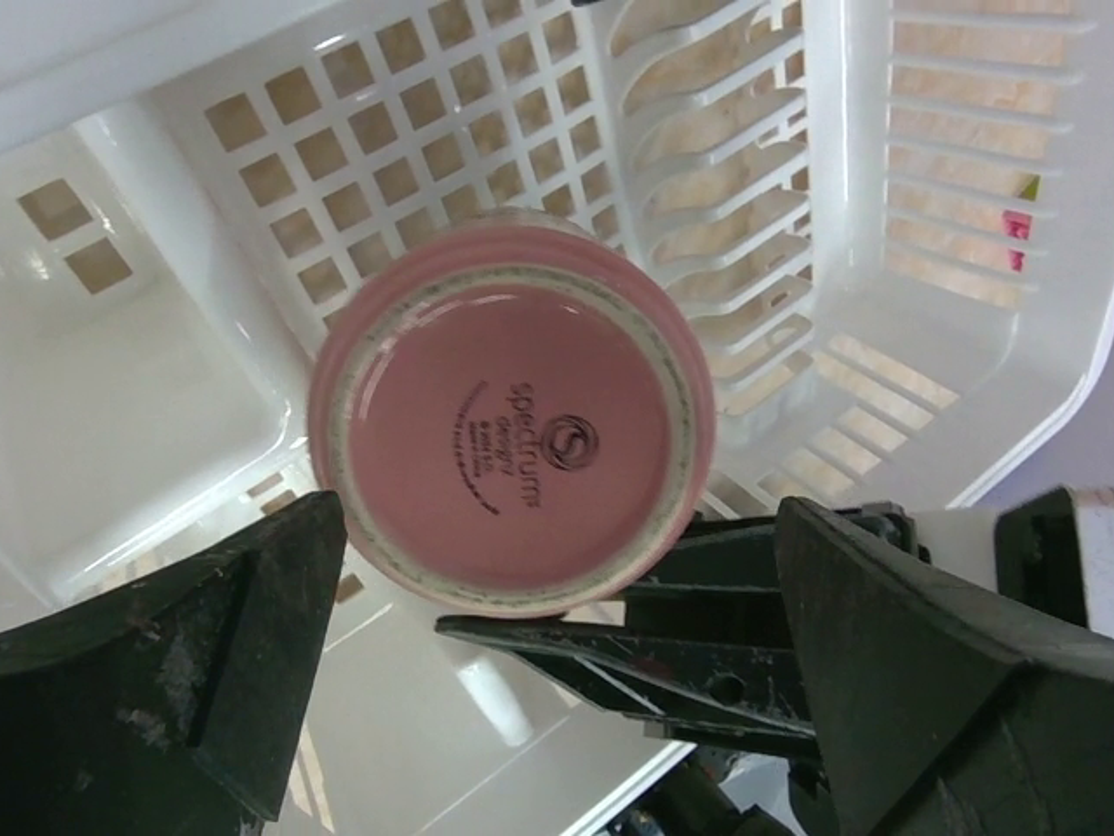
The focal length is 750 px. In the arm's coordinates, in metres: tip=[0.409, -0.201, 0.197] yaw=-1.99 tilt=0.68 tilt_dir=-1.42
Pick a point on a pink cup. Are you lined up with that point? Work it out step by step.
Pink cup: pixel (512, 410)
Going straight down, the gripper lands at: (515, 481)
Gap right in the image: about 0.002 m
Gap up in the image: about 0.015 m
Image right, in the arm's axes = (cos(yaw), sin(yaw)) = (cos(-1.99), sin(-1.99)) = (-0.407, -0.913)
Image up, in the arm's axes = (-sin(yaw), cos(yaw)) = (0.913, -0.407)
Move = gap right * image right + gap up * image up = 0.002 * (-0.407, -0.913) + 0.015 * (0.913, -0.407) = (0.013, -0.008) m
New position = tip + move = (0.409, -0.201) + (0.013, -0.008) = (0.422, -0.209) m
Length of the move = sqrt(0.013^2 + (-0.008)^2) = 0.015 m
Lined up (within 0.02 m)? 0.015 < 0.02, so yes
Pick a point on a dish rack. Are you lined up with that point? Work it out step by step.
Dish rack: pixel (82, 239)
Going straight down, the gripper lands at: (515, 481)
Gap right in the image: about -0.060 m
Gap up in the image: about 0.025 m
Image right, in the arm's axes = (cos(yaw), sin(yaw)) = (cos(-1.99), sin(-1.99)) = (-0.407, -0.913)
Image up, in the arm's axes = (-sin(yaw), cos(yaw)) = (0.913, -0.407)
Move = gap right * image right + gap up * image up = -0.060 * (-0.407, -0.913) + 0.025 * (0.913, -0.407) = (0.047, 0.045) m
New position = tip + move = (0.409, -0.201) + (0.047, 0.045) = (0.456, -0.156) m
Length of the move = sqrt(0.047^2 + 0.045^2) = 0.065 m
Lined up (within 0.02 m)? 0.065 >= 0.02, so no
